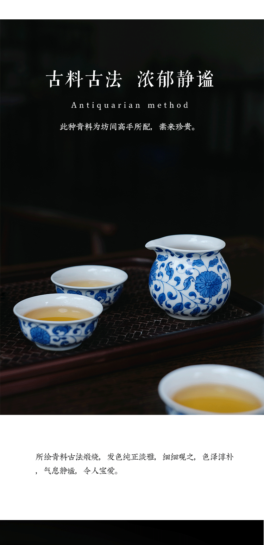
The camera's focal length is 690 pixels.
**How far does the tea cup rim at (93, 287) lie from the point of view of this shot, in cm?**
58.1 cm

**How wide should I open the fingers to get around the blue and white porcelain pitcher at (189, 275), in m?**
0.074 m

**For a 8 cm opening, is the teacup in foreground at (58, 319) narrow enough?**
yes

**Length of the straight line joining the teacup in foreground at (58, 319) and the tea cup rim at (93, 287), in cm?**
5.4 cm

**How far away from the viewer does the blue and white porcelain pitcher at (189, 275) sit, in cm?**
56.9 cm

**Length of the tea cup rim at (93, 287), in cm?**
7.0 cm

